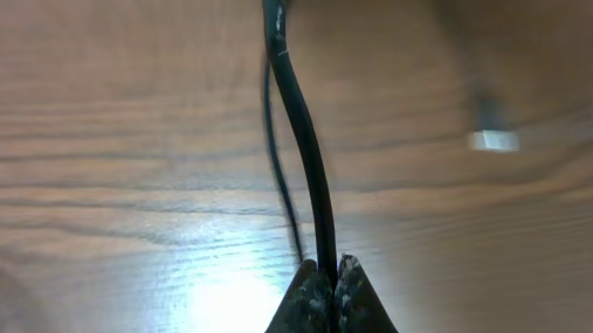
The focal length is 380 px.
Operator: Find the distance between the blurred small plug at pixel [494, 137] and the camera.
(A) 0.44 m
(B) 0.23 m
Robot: B
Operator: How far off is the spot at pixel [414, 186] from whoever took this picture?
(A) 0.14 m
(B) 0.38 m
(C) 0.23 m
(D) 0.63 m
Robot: C
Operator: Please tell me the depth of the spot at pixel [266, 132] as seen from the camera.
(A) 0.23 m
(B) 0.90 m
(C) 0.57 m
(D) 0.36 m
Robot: A
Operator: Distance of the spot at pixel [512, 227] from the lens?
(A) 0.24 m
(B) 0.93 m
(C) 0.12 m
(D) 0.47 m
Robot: A
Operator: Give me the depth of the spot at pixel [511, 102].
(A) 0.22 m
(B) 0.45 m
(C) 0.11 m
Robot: A
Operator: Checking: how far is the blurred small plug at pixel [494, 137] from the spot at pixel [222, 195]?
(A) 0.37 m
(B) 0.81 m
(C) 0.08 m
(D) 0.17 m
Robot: D
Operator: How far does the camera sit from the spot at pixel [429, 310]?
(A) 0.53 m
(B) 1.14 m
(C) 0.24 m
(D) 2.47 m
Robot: C
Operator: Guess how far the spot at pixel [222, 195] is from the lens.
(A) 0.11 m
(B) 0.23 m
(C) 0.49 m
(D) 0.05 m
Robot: B
